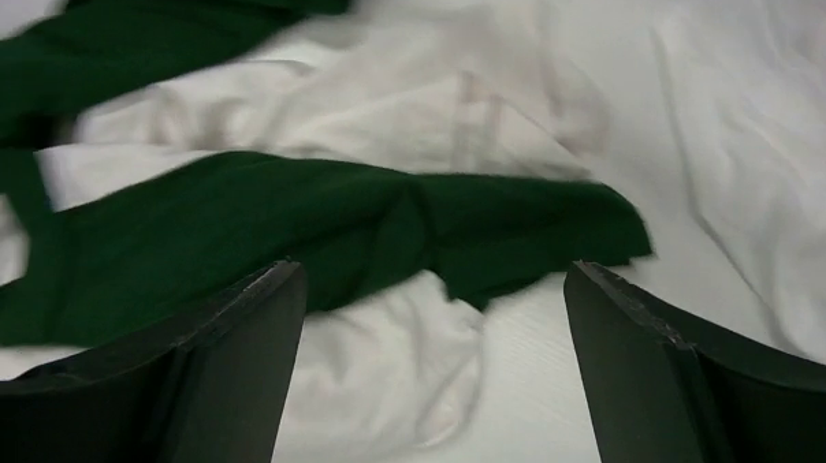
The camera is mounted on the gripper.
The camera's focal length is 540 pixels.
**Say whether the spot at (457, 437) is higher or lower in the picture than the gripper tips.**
Lower.

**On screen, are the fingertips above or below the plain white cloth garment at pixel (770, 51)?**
Below.

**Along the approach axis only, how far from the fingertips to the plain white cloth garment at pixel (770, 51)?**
24.4 centimeters.

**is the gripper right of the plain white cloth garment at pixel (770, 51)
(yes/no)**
No.

